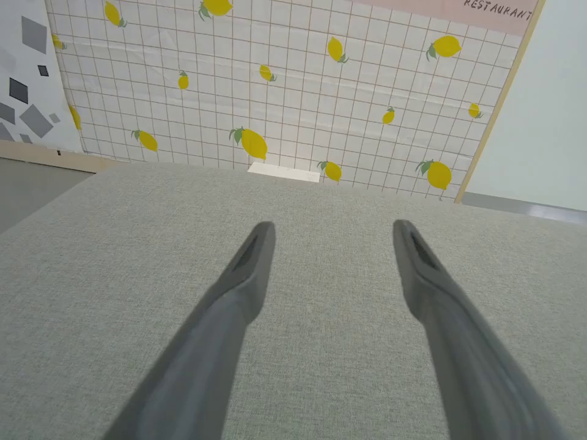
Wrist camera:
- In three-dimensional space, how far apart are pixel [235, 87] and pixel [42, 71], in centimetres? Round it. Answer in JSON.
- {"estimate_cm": 57}
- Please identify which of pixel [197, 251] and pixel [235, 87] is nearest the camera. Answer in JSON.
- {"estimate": "pixel [197, 251]"}
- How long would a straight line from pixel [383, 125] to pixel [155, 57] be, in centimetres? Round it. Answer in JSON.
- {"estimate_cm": 66}
